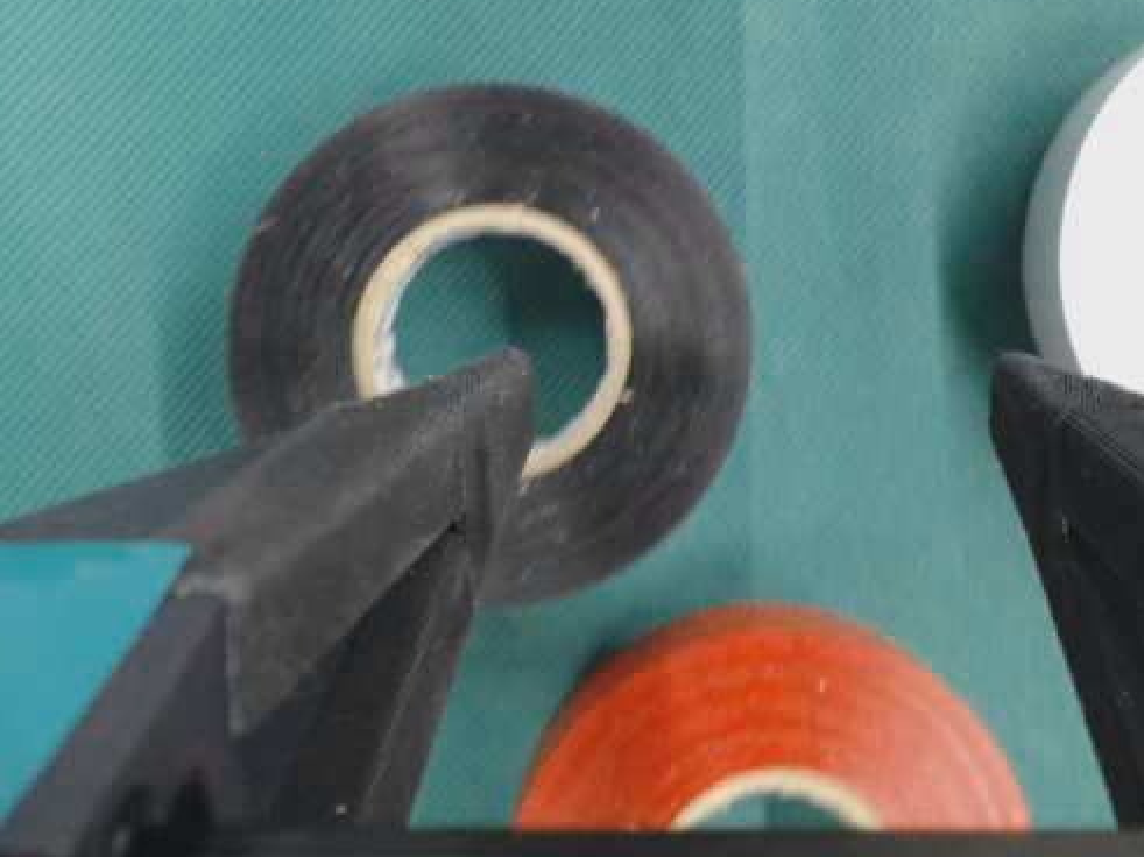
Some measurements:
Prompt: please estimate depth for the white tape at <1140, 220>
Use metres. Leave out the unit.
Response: 0.207

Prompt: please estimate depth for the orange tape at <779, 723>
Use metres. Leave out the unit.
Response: 0.201

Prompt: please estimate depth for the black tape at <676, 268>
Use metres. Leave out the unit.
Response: 0.200

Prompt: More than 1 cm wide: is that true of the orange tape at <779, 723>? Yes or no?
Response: yes

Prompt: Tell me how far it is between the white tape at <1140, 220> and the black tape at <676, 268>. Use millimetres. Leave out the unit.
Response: 65

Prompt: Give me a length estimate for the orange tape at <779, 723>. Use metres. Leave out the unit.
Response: 0.058

